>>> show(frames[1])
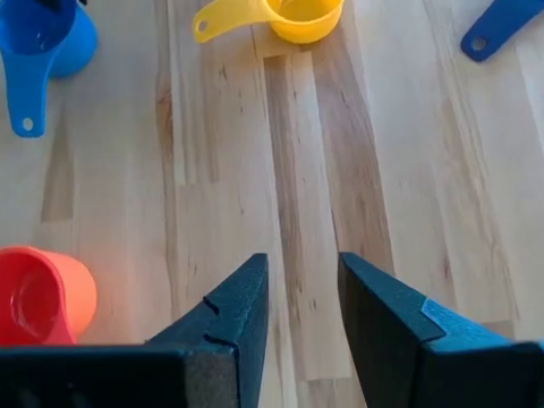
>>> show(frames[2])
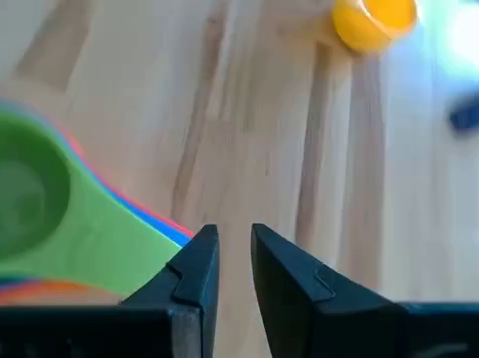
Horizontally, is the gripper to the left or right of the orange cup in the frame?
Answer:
left
